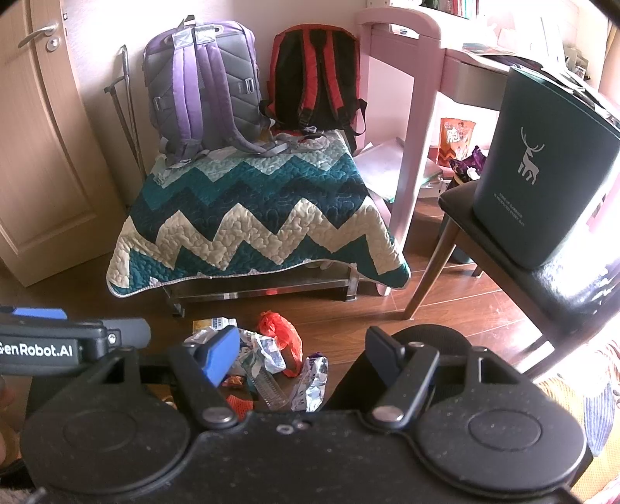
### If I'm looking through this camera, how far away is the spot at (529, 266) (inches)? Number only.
15.7

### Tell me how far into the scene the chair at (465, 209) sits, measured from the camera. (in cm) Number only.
51.3

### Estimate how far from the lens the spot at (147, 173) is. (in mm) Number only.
944

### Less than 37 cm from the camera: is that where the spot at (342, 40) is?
no

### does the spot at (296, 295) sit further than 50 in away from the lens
no

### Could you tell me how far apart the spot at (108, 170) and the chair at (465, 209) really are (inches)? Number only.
46.0

